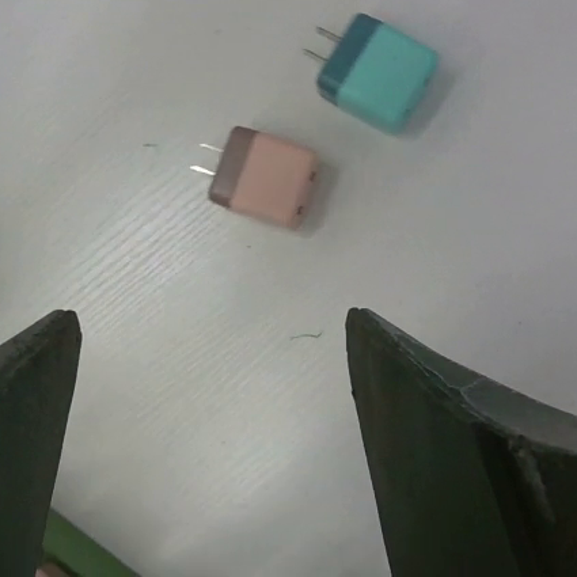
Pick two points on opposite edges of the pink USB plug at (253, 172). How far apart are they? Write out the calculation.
Real span ≈ 4.8 cm
Edge pixels: (218, 162), (312, 191)
Apparent span = sqrt((312 - 218)^2 + (191 - 162)^2) = 98 px
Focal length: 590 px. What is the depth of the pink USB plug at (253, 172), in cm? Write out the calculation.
Depth = focal length * real span / apparent span = 590 * 4.8 / 98 = 28.9 cm
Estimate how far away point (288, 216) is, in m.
0.285
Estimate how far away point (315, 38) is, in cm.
31.2
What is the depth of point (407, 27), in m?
0.300
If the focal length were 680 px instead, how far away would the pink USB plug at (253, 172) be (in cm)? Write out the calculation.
Depth = focal length * real span / apparent span = 680 * 4.8 / 98 = 33.3 cm
